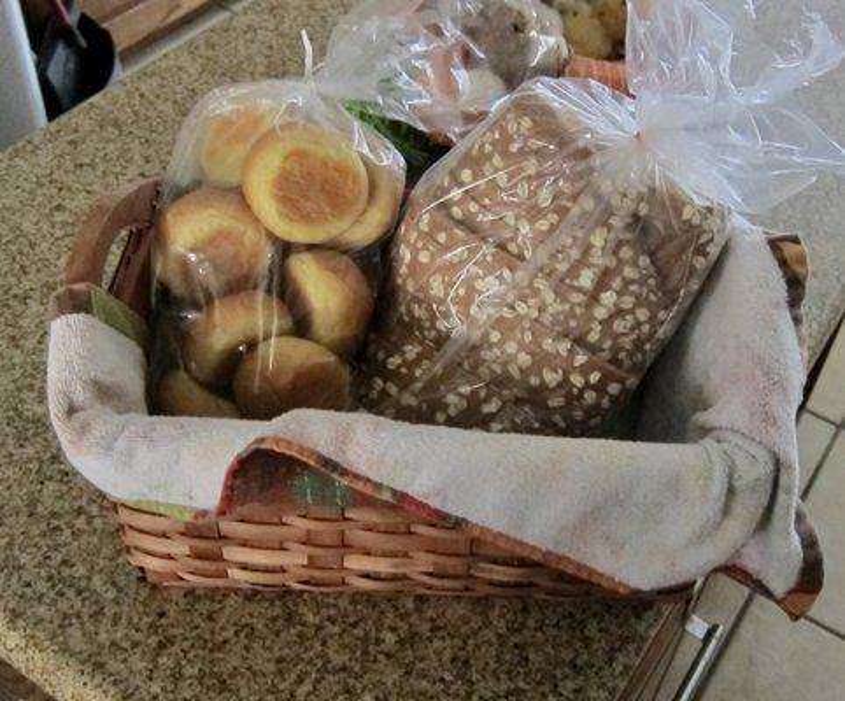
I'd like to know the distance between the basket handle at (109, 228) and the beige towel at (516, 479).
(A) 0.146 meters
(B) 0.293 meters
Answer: (B)
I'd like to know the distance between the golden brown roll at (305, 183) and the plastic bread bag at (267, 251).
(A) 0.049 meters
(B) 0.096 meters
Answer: (A)
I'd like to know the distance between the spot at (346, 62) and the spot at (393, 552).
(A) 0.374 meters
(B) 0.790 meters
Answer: (A)
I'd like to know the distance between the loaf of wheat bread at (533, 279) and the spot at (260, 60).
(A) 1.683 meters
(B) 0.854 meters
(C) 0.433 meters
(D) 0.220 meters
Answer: (C)
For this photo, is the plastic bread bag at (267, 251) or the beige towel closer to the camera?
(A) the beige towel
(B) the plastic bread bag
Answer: (A)
